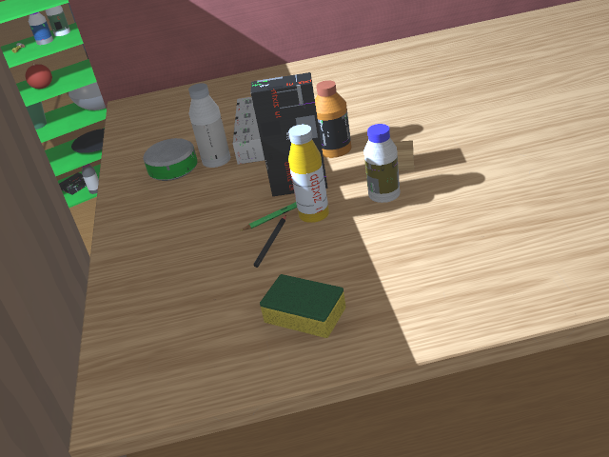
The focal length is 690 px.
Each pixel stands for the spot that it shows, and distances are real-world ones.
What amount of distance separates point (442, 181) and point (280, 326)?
13.95 inches

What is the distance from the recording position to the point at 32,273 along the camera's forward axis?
1211mm

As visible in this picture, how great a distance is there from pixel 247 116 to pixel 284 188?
0.675ft

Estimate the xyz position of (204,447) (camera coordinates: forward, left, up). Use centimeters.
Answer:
(154.0, 22.5, -49.0)

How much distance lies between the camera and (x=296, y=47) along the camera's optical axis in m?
1.439

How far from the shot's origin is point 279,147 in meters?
0.988

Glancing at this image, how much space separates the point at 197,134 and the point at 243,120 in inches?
3.82

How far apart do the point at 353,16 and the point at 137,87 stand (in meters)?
0.472

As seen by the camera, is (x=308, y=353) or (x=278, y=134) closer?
(x=308, y=353)

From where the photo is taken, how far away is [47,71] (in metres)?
2.256

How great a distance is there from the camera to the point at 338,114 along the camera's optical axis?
1.062 meters

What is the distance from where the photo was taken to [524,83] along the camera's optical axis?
1.213m

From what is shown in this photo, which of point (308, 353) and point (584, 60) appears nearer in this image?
point (308, 353)

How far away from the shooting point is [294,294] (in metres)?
0.806

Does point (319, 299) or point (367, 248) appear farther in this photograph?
point (367, 248)

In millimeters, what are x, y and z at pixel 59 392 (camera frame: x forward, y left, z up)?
(1207, 431, -289)

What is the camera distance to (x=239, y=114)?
1.184m
